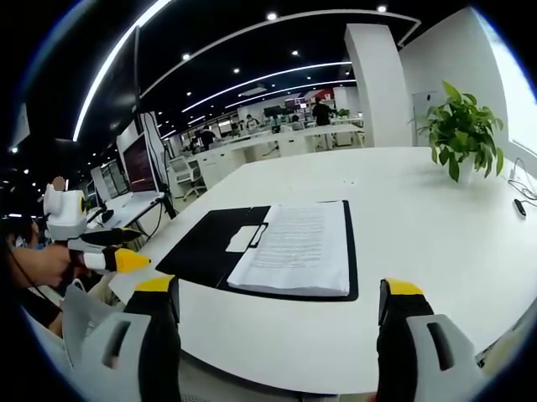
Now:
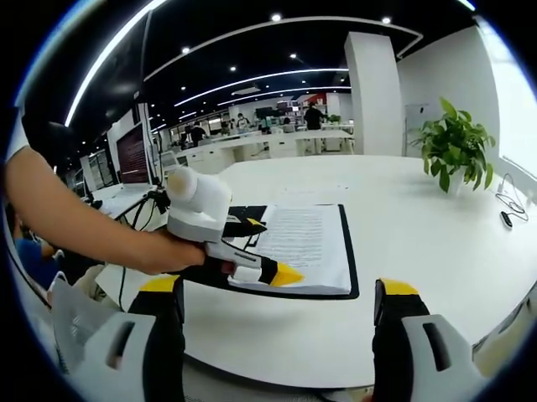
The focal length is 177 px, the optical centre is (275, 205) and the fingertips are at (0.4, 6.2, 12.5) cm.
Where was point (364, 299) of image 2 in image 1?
[363, 301]
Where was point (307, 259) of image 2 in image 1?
[306, 259]
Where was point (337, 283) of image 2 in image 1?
[334, 285]
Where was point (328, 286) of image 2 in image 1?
[324, 288]
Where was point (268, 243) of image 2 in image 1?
[269, 243]
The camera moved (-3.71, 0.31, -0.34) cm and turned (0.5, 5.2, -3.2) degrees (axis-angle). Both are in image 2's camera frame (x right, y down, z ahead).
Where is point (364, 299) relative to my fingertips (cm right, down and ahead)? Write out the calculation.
Same point in image 1: (363, 301)
Lens distortion: too large to triangulate
Depth by eye ~ 22.6 cm
Right of the camera ~ 14.0 cm
Down from the camera ~ 14.8 cm
From the fingertips = (right, down, depth) - fingertips = (14.0, 14.8, 22.6) - (0.4, 6.2, 12.5) = (13.6, 8.6, 10.1) cm
Between the fingers? no
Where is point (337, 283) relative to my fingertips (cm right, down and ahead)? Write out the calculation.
Same point in image 1: (334, 285)
Lens distortion: large, but it mostly cancels out here
Corrected for the turn = (334, 285) rotated by (-0.5, -5.2, 3.2) degrees = (312, 288)
Disparity in x = 312 - 337 = -25 px
Pixels from centre = 312 - 275 = 37 px
Depth = (focal length * move right - pixels from centre * move ahead) / disparity = (177 * (-3.71) - 37 * (-0.34)) / (-25) = (-656.67 - (-12.58)) / (-25) = -644.09 / (-25) = 25.8 cm
Right of the camera ~ 10.1 cm
Down from the camera ~ 12.8 cm
From the fingertips = (right, down, depth) - fingertips = (10.1, 12.8, 25.8) - (0.4, 6.2, 12.5) = (9.7, 6.6, 13.3) cm
Between the fingers? no
